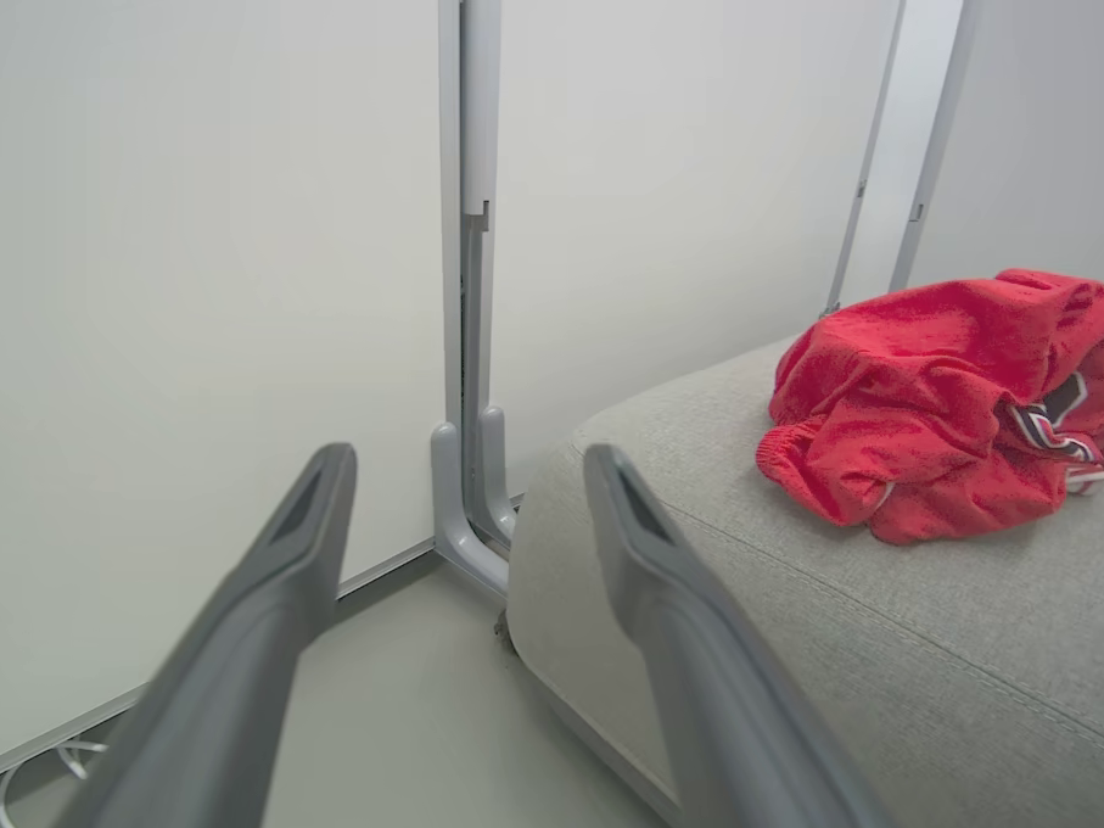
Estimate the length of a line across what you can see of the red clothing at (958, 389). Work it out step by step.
Real size ≈ 15.0 cm
Opposite edges: (939, 284), (984, 531)
Size in the image = √((984 − 939)² + (531 − 284)²) = 251 px
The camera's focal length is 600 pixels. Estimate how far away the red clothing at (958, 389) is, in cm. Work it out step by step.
Depth = focal length × real size / size in the image = 600 × 15.0 / 251 = 35.9 cm
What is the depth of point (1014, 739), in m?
0.276
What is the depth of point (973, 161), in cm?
102.3
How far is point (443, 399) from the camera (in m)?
0.757
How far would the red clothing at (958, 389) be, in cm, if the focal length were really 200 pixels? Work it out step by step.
Depth = focal length × real size / size in the image = 200 × 15.0 / 251 = 12.0 cm
